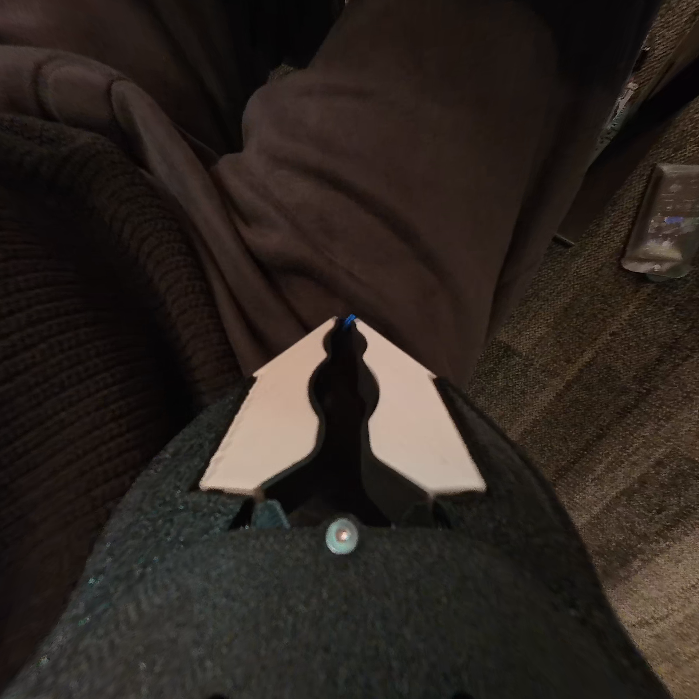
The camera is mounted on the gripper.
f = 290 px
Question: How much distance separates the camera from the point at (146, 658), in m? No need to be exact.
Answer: 0.04m

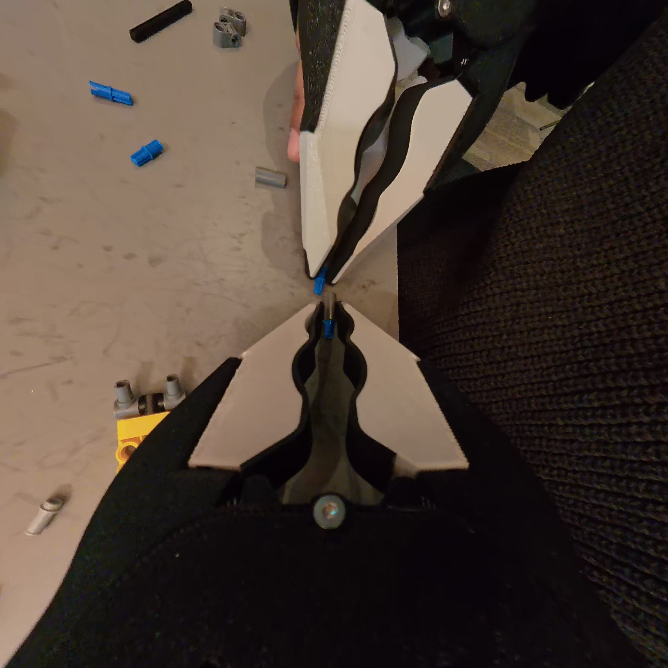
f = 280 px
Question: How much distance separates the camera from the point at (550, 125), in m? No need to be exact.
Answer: 1.90m

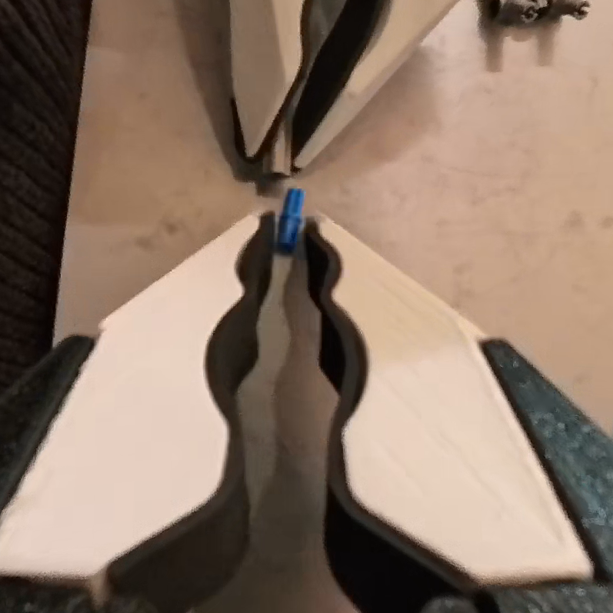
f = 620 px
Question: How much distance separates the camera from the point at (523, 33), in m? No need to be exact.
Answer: 0.18m

